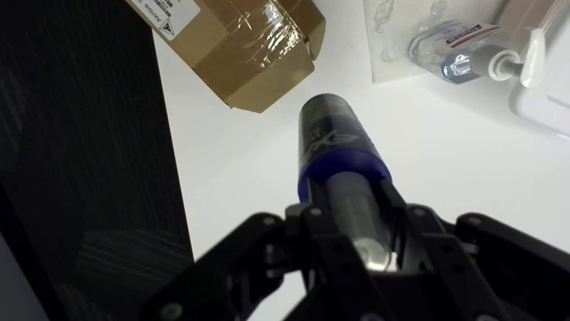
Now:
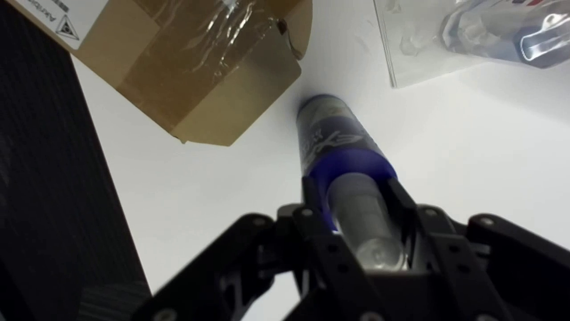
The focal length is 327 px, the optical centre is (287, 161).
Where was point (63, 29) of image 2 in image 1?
[164, 27]
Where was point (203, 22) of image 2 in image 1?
[257, 33]
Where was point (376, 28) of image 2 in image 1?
[366, 41]
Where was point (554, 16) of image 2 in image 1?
[461, 56]
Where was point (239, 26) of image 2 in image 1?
[280, 38]
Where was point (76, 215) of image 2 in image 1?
[84, 164]
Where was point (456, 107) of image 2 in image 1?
[415, 100]
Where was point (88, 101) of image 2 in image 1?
[161, 72]
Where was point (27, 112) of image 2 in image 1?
[44, 64]
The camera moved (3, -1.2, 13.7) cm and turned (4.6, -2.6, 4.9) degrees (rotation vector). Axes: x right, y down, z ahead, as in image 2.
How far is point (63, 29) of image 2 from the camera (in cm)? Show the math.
In image 1: (164, 27)
Lens distortion: small
Corrected for the turn = (164, 27) rotated by (-4.6, 2.6, -4.9) degrees = (174, 68)
Disparity in x = 174 − 63 = 111 px
Pixels from centre = 174 − 287 = -113 px
Depth = (focal length × move right − pixels from centre × move ahead) ÷ disparity = (327 × 3 − (-113) × 13.7) ÷ 111 = (981 − (-1548.1)) ÷ 111 = 2529.1 ÷ 111 = 22.8 cm
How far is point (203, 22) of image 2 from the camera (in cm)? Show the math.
In image 1: (257, 33)
Lens distortion: small
Corrected for the turn = (257, 33) rotated by (-4.6, 2.6, -4.9) degrees = (263, 65)
Disparity in x = 263 − 203 = 60 px
Pixels from centre = 263 − 287 = -24 px
Depth = (focal length × move right − pixels from centre × move ahead) ÷ disparity = (327 × 3 − (-24) × 13.7) ÷ 60 = (981 − (-328.8)) ÷ 60 = 1309.8 ÷ 60 = 21.8 cm
